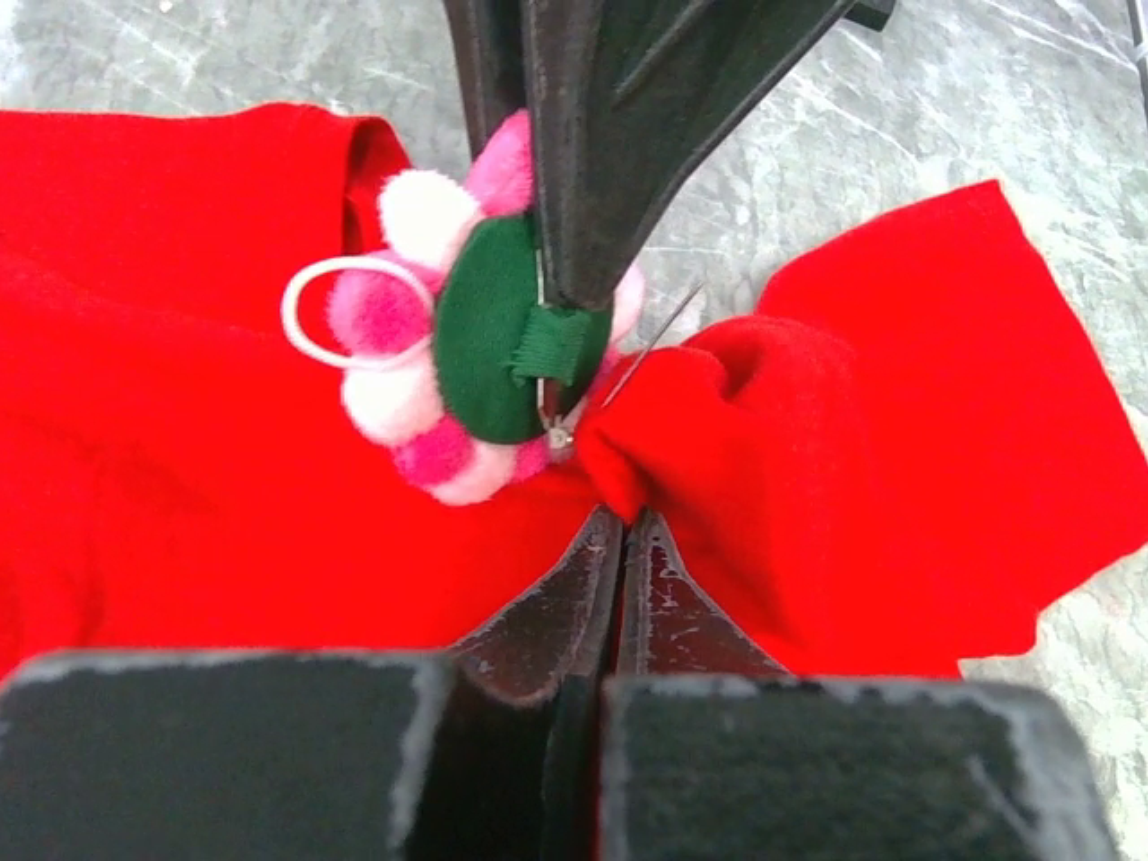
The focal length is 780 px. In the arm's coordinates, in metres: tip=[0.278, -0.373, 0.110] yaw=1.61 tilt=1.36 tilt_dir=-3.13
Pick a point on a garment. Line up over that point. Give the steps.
Garment: pixel (178, 506)
Spot straight below the gripper: (602, 630)
Gap right in the picture ≈ -0.124 m
Gap up in the picture ≈ 0.028 m
Picture right, in the arm's axes = (cos(yaw), sin(yaw)) = (cos(1.61), sin(1.61)) = (-0.039, 0.999)
Picture up, in the arm's axes = (-sin(yaw), cos(yaw)) = (-0.999, -0.039)
Move = gap right × picture right + gap up × picture up = -0.124 × (-0.039, 0.999) + 0.028 × (-0.999, -0.039) = (-0.023, -0.125) m
New position = tip + move = (0.278, -0.373) + (-0.023, -0.125) = (0.255, -0.498) m
Distance to move = √((-0.023)² + (-0.125)²) = 0.127 m
Lined up before the move (within 0.02 m)? 0.127 ≥ 0.02, so no
